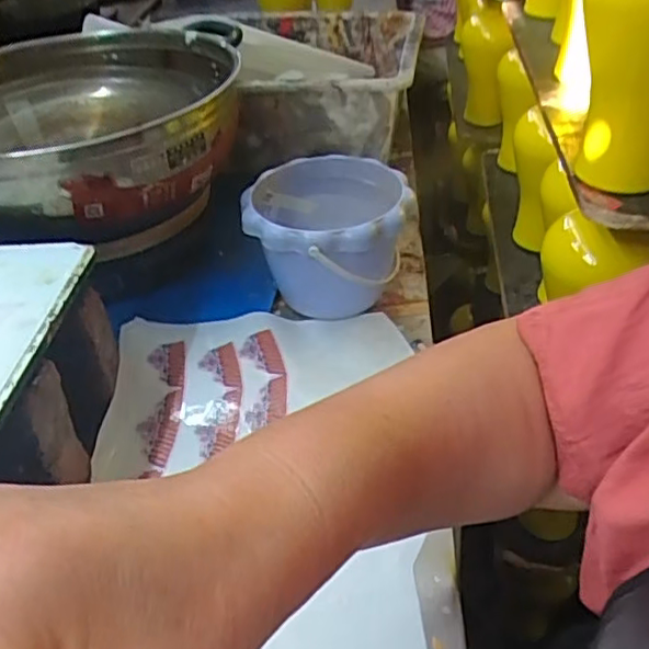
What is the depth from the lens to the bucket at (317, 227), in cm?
67.4
